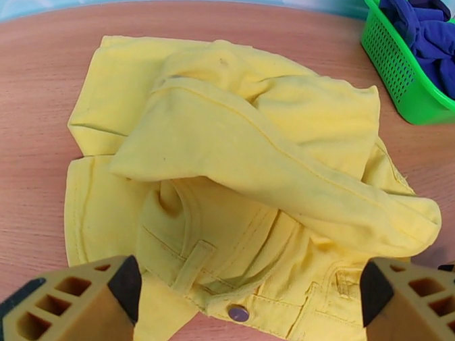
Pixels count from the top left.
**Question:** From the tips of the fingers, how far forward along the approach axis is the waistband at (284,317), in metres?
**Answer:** 0.044m

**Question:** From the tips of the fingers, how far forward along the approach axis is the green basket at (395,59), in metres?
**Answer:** 0.316m

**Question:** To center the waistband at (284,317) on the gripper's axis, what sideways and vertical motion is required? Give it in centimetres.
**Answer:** Right 2.1cm and down 12.4cm

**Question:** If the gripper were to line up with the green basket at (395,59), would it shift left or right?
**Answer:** Right

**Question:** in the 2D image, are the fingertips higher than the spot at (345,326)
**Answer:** Yes

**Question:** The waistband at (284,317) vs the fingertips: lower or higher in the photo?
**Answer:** Lower

